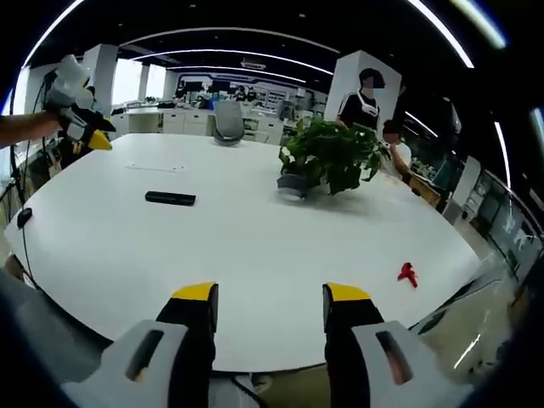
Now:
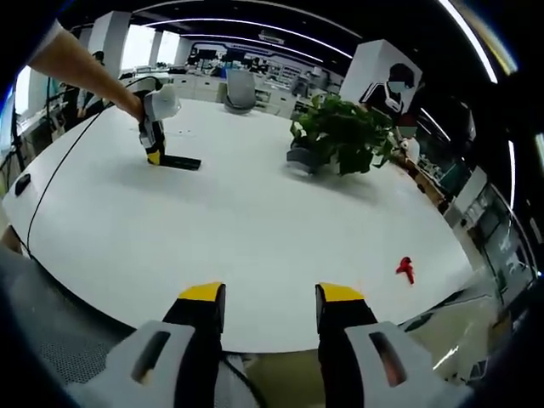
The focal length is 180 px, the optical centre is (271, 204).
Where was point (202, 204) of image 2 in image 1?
[201, 238]
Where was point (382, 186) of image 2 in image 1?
[375, 198]
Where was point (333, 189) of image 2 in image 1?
[326, 209]
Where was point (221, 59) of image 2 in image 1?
[207, 91]
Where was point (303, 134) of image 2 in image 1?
[292, 160]
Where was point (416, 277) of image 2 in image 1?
[419, 280]
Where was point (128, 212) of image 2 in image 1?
[131, 249]
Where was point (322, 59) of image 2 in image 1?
[305, 80]
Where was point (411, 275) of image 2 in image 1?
[414, 279]
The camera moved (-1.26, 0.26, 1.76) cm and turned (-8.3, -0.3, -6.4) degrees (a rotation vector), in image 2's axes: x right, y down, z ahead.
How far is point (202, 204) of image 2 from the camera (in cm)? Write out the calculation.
Same point in image 1: (201, 238)
Lens distortion: small
Without the rotation = (201, 238) rotated by (8.3, 0.3, 6.4) degrees = (201, 204)
Parallax in x = 201 - 202 = -1 px, too small to triangulate
Estimated depth ≈ 34.5 cm
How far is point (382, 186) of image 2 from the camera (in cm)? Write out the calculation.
Same point in image 1: (375, 198)
Lens distortion: too large to triangulate
Estimated depth ≈ 74.1 cm
